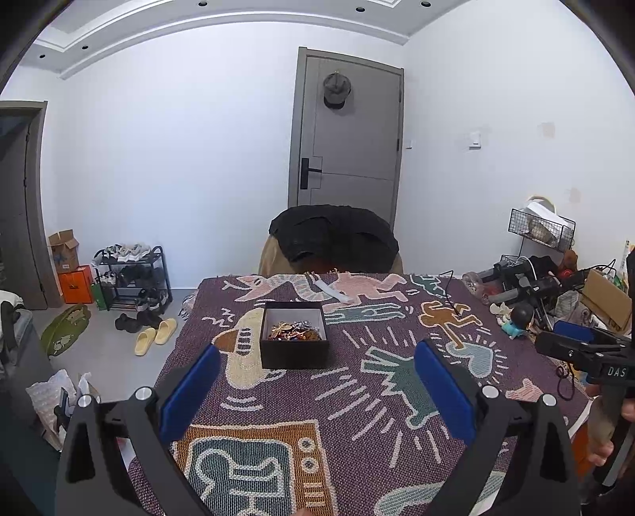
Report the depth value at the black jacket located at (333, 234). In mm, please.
Looks like 866 mm.
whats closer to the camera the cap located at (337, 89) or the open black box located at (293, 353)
It's the open black box.
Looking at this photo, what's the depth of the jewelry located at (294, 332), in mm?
I'd estimate 404 mm.
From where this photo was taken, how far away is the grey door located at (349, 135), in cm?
It's roughly 165.2 cm from the lens.
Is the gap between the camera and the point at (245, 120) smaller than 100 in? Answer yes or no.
Yes
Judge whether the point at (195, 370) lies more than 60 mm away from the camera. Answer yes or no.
Yes
